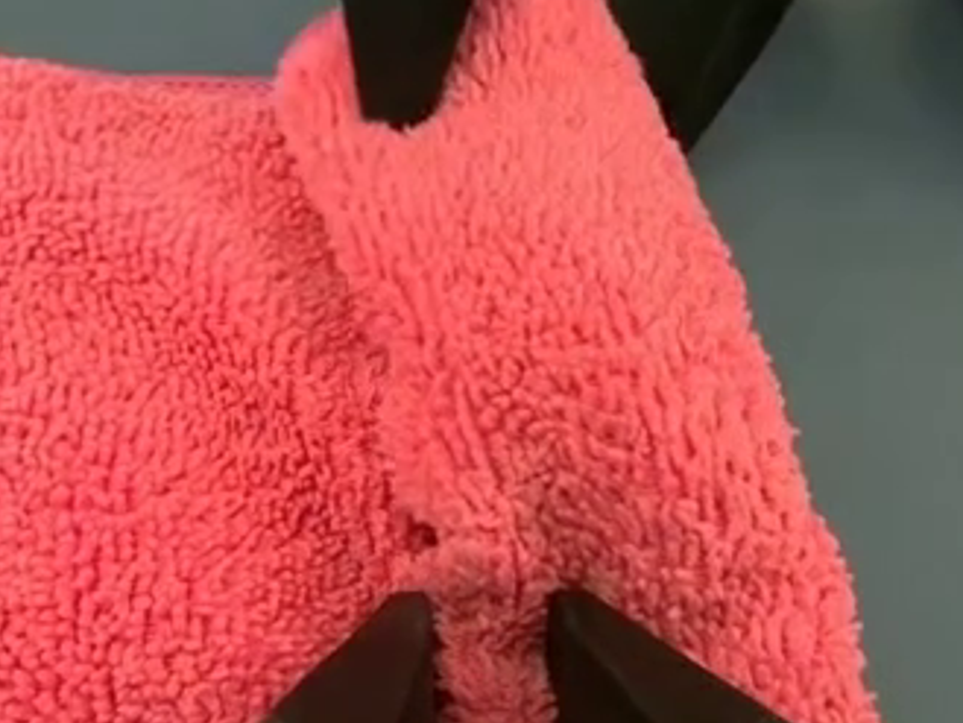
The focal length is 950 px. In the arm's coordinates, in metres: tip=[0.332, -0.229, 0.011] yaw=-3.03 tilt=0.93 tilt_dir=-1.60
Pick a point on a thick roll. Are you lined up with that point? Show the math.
Thick roll: at (557, 381)
Going straight down, the gripper lands at: (490, 641)
Offset right in the picture ≈ 0.005 m
Offset up in the picture ≈ 0.027 m
Picture right, in the arm's axes = (cos(yaw), sin(yaw)) = (cos(-3.03), sin(-3.03)) = (-0.994, -0.111)
Picture up, in the arm's axes = (-sin(yaw), cos(yaw)) = (0.111, -0.994)
Move = offset right × picture right + offset up × picture up = 0.005 × (-0.994, -0.111) + 0.027 × (0.111, -0.994) = (-0.002, -0.027) m
New position = tip + move = (0.332, -0.229) + (-0.002, -0.027) = (0.330, -0.256) m
Distance to move = √((-0.002)² + (-0.027)²) = 0.027 m
Lined up (within 0.02 m)? 0.027 ≥ 0.02, so no
